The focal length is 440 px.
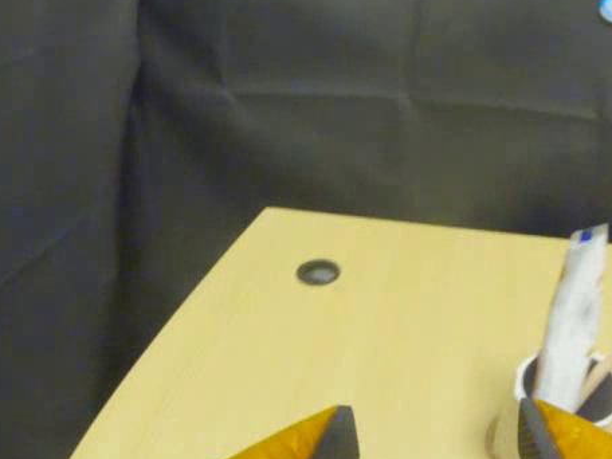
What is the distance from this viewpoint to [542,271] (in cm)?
50.2

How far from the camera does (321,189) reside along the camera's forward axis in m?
0.820

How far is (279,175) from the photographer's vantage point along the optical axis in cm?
84.0

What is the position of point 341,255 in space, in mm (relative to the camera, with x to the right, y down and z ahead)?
(48, 40, 577)

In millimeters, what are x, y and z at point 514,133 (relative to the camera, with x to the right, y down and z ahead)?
(338, -185, 626)

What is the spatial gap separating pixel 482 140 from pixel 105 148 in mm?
752

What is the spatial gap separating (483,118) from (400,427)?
555 millimetres

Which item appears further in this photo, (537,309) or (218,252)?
(218,252)

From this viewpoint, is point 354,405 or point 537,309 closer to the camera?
point 354,405

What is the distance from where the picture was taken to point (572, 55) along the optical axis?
519 mm

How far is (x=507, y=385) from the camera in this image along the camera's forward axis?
35.2 cm

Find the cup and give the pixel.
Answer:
[583, 393]

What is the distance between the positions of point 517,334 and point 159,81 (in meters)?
0.867

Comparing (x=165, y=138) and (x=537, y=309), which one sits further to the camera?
(x=165, y=138)

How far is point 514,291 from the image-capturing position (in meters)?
0.473

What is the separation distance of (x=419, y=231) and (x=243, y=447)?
42.8 cm

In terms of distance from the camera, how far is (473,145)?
2.192ft

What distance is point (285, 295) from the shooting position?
0.509 meters
